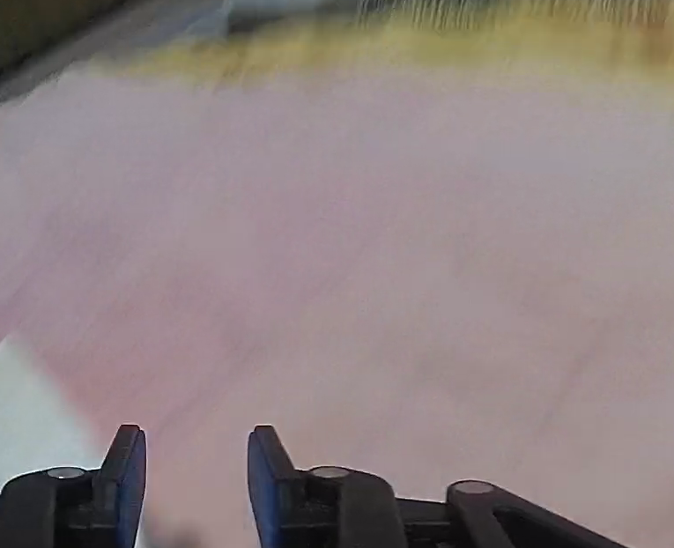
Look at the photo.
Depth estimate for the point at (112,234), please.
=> 32.7 centimeters
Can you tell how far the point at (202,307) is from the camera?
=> 25.4 centimeters
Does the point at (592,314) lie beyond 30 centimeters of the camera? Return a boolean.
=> false
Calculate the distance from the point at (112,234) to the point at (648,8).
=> 37.1 centimeters
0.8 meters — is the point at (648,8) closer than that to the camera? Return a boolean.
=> true
